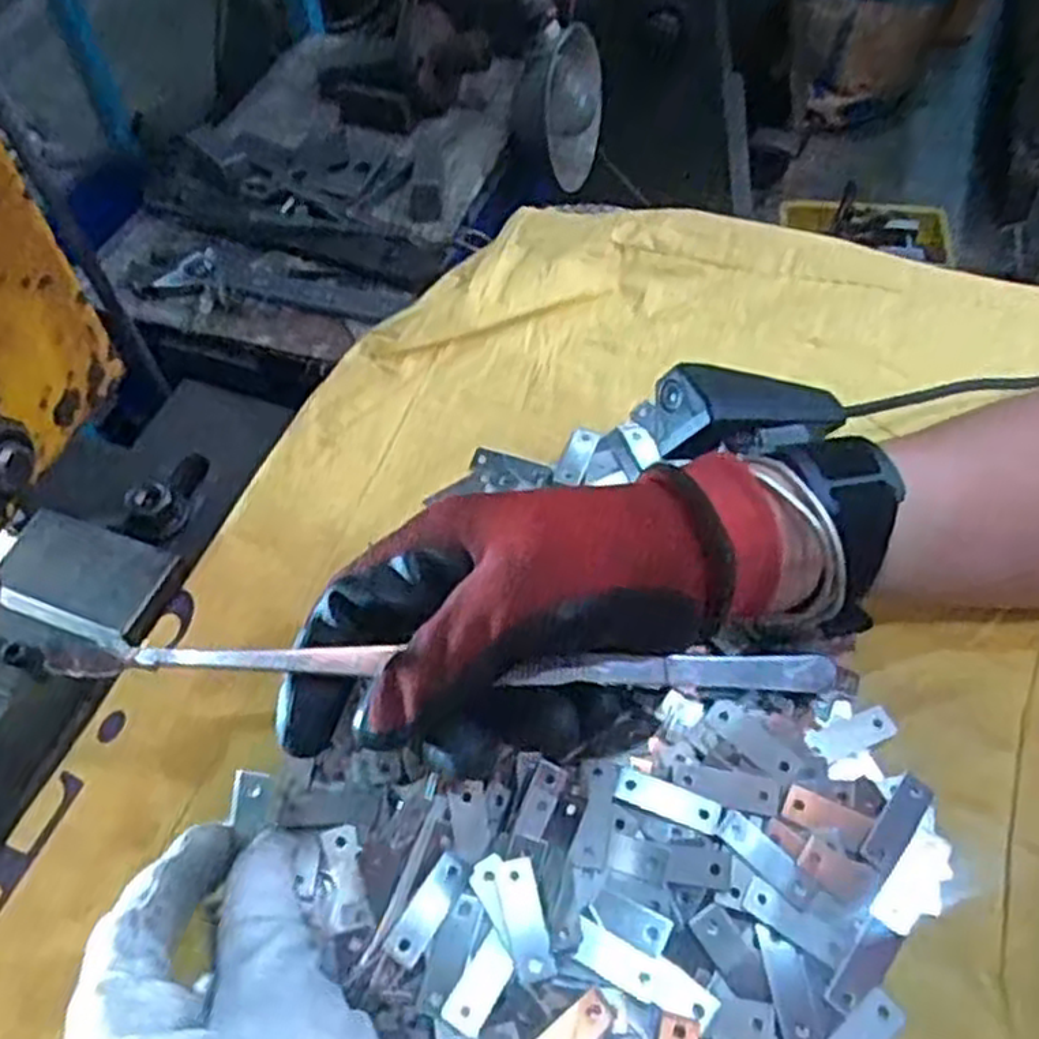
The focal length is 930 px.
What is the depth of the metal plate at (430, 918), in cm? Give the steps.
Opposite edges: (460, 860), (394, 962)
Physical span ≈ 3.8 cm
Span in pixels = √((460 - 394)² + (962 - 860)²) = 121 px
Distance from the camera = focal length · physical span / span in pixels = 930 · 3.8 / 121 = 29.2 cm
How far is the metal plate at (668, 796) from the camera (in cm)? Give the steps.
Opposite edges: (617, 781), (720, 823)
Physical span ≈ 3.7 cm
Span in pixels = √((720 - 617)² + (823 - 781)²) = 111 px
Distance from the camera = focal length · physical span / span in pixels = 930 · 3.7 / 111 = 31.0 cm
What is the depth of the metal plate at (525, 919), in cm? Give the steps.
Opposite edges: (510, 859), (539, 980)
Physical span ≈ 3.9 cm
Span in pixels = √((539 - 510)² + (980 - 859)²) = 124 px
Distance from the camera = focal length · physical span / span in pixels = 930 · 3.9 / 124 = 29.2 cm
